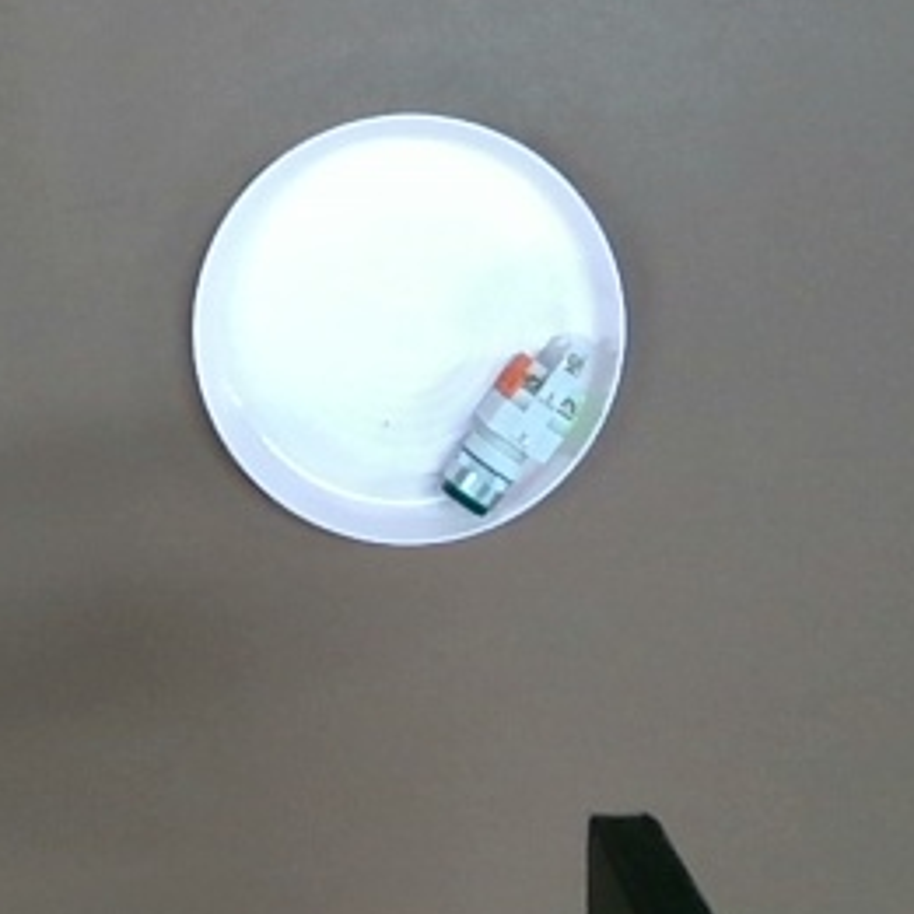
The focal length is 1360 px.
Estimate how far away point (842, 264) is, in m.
0.59
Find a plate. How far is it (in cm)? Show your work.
Pixel: (414, 250)
Endpoints: (194, 330), (625, 330)
Apparent size = 625 − 194 = 431 px
Real size ≈ 18.5 cm
Distance = focal length × real size ÷ apparent size = 1360 × 18.5 ÷ 431 = 58.4 cm
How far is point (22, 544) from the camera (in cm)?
60.9
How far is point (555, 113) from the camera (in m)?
0.59
